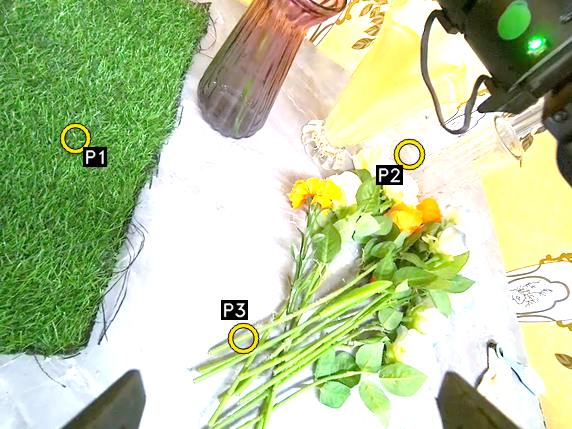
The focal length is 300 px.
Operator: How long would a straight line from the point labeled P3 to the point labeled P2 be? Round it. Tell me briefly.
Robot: Just about 0.54 m.
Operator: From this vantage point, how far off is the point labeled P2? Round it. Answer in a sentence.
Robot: It's roughly 0.69 m from the lens.
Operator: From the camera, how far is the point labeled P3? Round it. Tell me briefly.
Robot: Roughly 0.34 m from the viewpoint.
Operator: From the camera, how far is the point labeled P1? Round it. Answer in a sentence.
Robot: I'd estimate 0.32 m.
